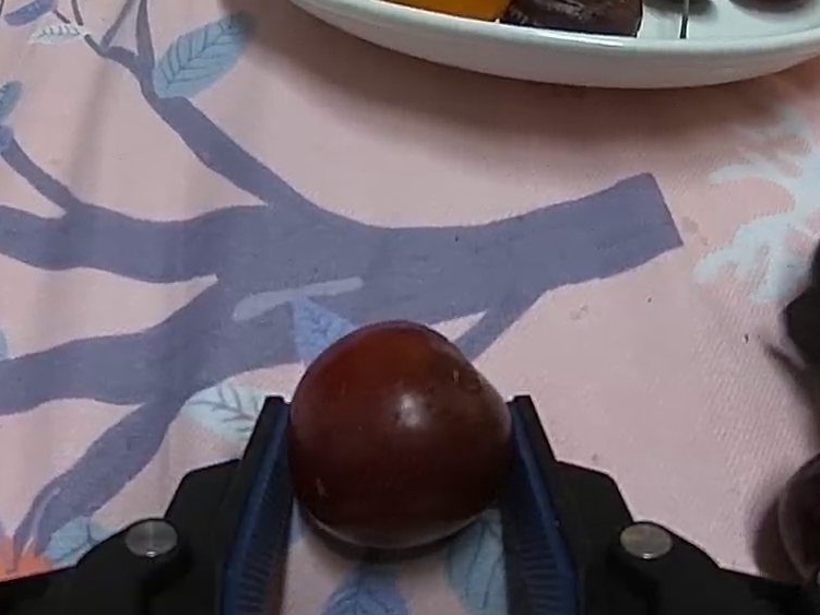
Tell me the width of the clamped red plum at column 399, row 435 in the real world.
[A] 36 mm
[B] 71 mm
[A]
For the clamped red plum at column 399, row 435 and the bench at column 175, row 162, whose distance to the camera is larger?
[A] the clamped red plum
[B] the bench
[B]
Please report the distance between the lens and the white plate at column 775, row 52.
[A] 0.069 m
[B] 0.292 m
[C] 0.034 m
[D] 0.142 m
[D]
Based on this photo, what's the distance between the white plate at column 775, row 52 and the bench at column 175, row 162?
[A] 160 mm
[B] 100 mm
[A]
